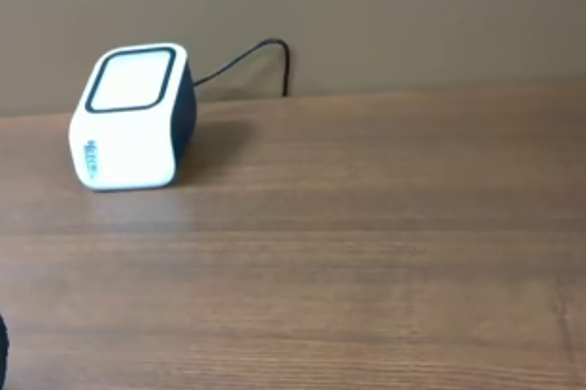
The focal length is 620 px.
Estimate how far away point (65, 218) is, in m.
0.492
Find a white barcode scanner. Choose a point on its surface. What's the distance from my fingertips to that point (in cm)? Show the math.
Where the fingertips would meet: at (299, 337), depth: about 9.5 cm
White barcode scanner: at (137, 112), depth: about 50.5 cm
Forward = object depth - fingertip depth = 50.5 - 9.5 = 41.0 cm
Right of the fingertips: about -13.4 cm
Down from the fingertips: about -3.4 cm
Total distance = sqrt(forward^2 + right^2 + down^2) = sqrt(41.0^2 + (-13.4)^2 + (-3.4)^2) = 43.3 cm
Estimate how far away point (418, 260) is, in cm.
38.8
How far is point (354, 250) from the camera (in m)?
0.404
